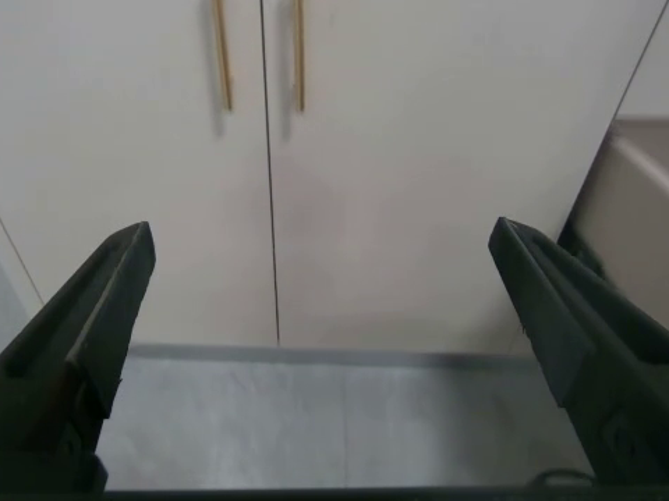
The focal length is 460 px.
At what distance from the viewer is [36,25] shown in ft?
1.514

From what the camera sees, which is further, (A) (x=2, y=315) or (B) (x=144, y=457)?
(B) (x=144, y=457)

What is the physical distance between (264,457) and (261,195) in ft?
1.540

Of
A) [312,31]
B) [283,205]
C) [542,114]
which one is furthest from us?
[283,205]

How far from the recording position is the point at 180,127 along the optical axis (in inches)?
21.59

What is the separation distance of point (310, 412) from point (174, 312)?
322mm

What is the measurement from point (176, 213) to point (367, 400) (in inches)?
20.42

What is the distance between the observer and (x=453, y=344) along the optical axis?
0.848m

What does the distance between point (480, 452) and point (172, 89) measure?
30.47 inches

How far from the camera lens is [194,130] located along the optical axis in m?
0.553

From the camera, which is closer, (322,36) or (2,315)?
(322,36)

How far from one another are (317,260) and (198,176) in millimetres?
222

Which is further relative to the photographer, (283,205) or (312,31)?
(283,205)

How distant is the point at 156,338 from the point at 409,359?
50.0cm

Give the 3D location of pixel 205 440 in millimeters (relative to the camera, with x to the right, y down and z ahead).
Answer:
(-233, 343, 798)

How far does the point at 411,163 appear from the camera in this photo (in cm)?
60.1

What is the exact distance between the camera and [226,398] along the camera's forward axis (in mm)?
868

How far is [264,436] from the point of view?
81.5 cm

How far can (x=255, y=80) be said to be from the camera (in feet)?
1.702

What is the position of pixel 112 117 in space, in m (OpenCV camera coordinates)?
(-0.272, -0.163, 0.534)

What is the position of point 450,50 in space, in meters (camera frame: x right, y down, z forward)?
(0.125, -0.218, 0.509)

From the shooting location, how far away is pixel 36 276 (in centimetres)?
69.3

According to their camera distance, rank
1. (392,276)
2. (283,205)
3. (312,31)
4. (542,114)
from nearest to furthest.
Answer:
(312,31), (542,114), (283,205), (392,276)
